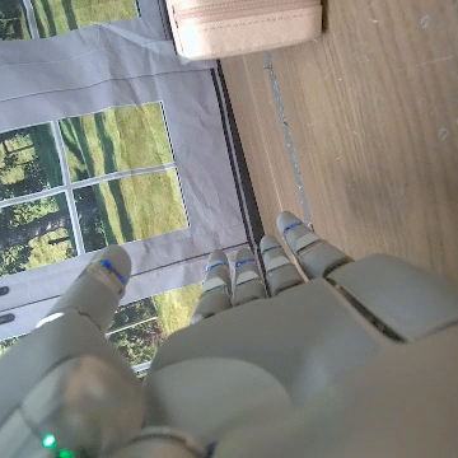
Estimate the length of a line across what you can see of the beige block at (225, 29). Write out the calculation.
Physical span ≈ 10.0 cm
Edge pixels: (172, 29), (322, 29)
Span in the image = 322 - 172 = 150 px
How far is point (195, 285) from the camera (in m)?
0.544
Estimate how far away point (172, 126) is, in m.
0.549
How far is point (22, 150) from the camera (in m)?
0.508
